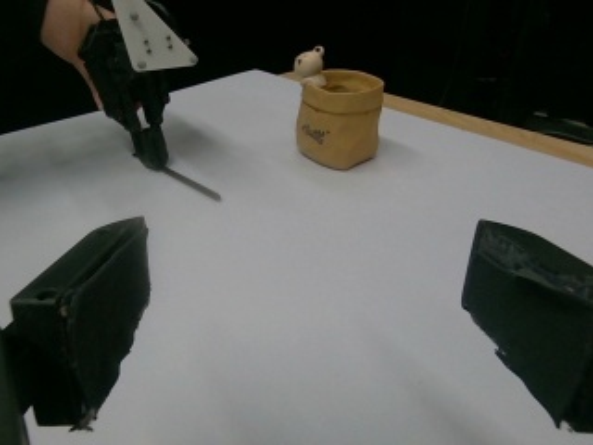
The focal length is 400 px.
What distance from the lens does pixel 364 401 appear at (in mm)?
200

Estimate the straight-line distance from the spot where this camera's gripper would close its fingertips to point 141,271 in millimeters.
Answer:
43

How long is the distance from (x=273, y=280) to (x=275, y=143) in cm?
22.1

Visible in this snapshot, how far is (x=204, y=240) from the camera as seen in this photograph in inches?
12.17

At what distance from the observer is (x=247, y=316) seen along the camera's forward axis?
0.246m

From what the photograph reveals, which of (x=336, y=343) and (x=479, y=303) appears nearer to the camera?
(x=479, y=303)

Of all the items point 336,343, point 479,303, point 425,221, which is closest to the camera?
point 479,303

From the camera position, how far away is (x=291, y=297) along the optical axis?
258mm

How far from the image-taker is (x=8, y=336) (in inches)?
2.42

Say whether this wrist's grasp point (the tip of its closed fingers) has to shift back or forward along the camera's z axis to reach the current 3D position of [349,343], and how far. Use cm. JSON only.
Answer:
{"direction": "forward", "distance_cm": 11.5}

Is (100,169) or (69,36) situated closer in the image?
(69,36)

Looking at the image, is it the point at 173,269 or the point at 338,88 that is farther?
the point at 338,88

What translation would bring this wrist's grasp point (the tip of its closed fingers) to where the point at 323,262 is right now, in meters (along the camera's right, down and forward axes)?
(0.018, 0.020, 0.173)

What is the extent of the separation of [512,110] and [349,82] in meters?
1.492

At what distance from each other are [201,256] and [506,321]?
0.776ft

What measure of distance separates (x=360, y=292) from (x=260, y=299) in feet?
0.211

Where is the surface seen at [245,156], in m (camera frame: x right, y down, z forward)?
(-0.055, -0.070, 0.427)

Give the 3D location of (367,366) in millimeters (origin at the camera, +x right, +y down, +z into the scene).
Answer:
(38, 76, 216)

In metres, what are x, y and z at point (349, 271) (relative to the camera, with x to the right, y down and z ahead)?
(0.036, 0.034, 0.278)

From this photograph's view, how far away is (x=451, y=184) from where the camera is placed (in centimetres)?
36.9

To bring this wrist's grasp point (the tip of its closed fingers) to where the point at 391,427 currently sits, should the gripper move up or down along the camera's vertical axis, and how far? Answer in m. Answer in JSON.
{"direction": "down", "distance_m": 0.087}

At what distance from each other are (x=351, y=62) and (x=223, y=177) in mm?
1449

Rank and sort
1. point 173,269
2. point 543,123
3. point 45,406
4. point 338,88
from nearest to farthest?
point 45,406
point 173,269
point 338,88
point 543,123

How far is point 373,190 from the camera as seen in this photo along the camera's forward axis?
1.195 ft

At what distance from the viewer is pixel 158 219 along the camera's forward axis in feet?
1.091

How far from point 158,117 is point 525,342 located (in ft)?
1.272

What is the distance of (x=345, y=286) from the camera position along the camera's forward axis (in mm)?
266
